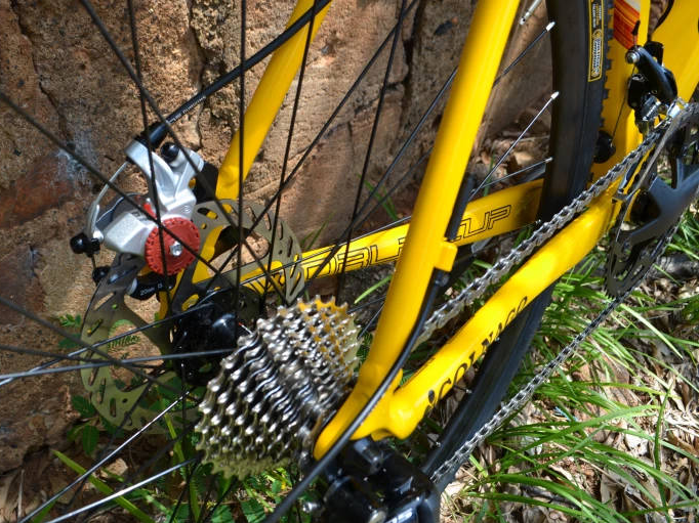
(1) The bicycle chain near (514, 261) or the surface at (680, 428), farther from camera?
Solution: the surface at (680, 428)
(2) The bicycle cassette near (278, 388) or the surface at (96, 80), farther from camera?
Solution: the surface at (96, 80)
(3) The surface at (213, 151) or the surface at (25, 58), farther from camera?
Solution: the surface at (213, 151)
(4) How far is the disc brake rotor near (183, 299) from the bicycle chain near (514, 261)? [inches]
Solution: 7.5 inches
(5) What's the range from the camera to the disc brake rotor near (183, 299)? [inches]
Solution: 24.2 inches
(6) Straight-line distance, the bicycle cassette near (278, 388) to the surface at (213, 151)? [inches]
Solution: 9.6 inches
